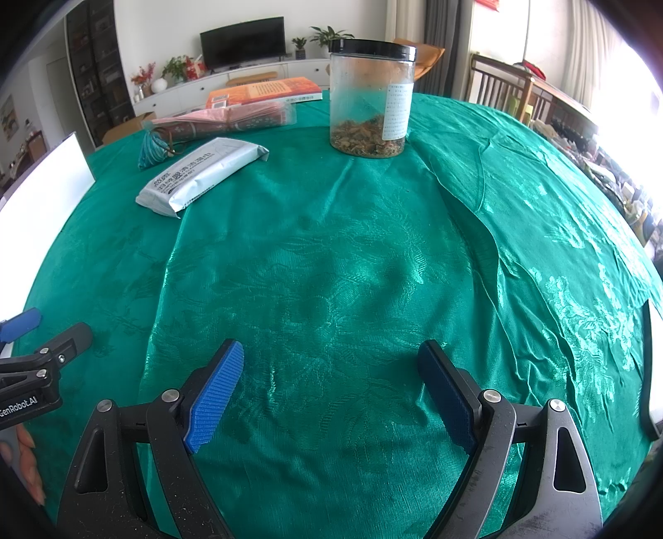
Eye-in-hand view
Prompt: Estimate the distance between the camera and the spot at (151, 197). In millimeters, please.
Response: 183 mm

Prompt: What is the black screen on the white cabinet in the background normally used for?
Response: It is normally used for watching programmes and other video content.

Prompt: Determine the distance from the spot at (392, 305) to the orange book near (265, 91). In millimeters, please.
Response: 431 mm

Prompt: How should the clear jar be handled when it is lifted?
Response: Grip its sides firmly and keep it upright.

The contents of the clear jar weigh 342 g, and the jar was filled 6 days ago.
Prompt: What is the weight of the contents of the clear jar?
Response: The contents of the clear jar weigh 342 g.

Prompt: Say the depth of the orange book near (265, 91). In millimeters, please.
Response: 357 mm

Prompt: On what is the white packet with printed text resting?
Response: The white packet is resting on the table covered with a green cloth.

